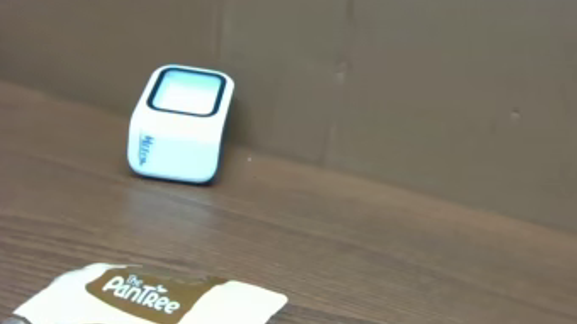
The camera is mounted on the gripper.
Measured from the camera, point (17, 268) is 41 centimeters away.
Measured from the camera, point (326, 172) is 64 centimeters away.
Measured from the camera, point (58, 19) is 73 centimeters away.
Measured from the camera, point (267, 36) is 63 centimeters away.
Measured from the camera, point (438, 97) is 58 centimeters away.
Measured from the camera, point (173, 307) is 33 centimeters away.
